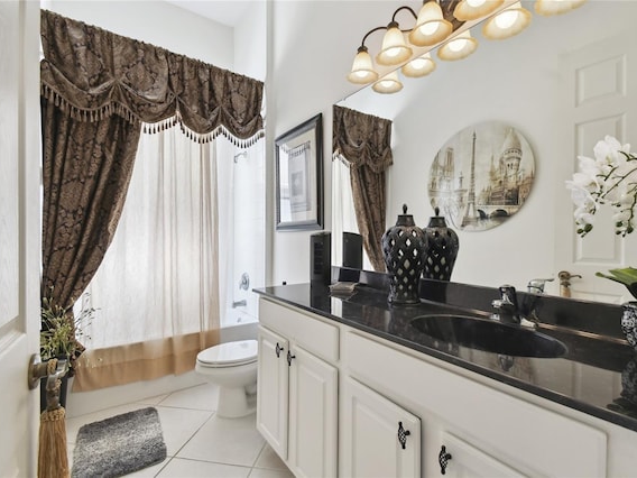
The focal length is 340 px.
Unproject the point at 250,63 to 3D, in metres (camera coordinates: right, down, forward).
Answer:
(-0.59, -1.53, 2.95)

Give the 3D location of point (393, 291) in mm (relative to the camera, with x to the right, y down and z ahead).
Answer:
(325, 225, 1456)

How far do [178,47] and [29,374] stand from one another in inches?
118

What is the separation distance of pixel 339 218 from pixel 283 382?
959 mm

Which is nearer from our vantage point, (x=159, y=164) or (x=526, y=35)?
(x=526, y=35)

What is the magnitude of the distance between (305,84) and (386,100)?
84 centimetres

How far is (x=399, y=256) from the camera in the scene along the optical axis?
1.39 m

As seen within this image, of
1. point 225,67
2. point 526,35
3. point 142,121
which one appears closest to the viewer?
point 526,35

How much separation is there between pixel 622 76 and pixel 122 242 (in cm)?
273

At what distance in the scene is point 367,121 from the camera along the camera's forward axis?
6.03 ft

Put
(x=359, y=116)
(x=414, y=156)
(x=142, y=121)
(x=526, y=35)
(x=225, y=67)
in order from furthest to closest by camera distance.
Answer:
(x=225, y=67) → (x=142, y=121) → (x=359, y=116) → (x=414, y=156) → (x=526, y=35)

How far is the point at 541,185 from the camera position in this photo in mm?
1133

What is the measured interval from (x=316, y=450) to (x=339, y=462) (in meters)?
0.12

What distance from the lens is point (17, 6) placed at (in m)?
0.63

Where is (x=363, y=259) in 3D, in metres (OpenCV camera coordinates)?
(0.26, 0.11, 1.88)

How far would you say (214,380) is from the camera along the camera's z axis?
6.91 feet

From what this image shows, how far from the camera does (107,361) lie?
2.36m

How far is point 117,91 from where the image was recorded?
2270mm

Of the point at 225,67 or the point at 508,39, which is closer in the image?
the point at 508,39

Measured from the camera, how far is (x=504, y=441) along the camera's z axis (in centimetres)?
72

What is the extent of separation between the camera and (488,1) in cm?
124

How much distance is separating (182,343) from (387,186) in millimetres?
1970

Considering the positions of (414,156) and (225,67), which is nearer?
(414,156)
